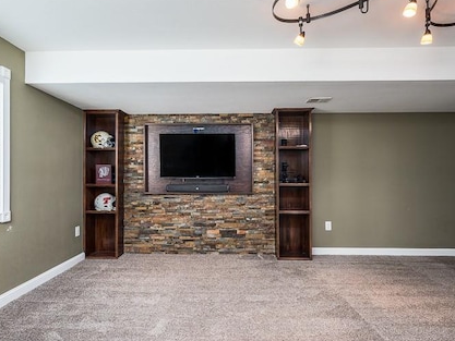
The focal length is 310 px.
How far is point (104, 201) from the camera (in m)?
4.441
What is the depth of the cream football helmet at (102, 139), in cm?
441.8
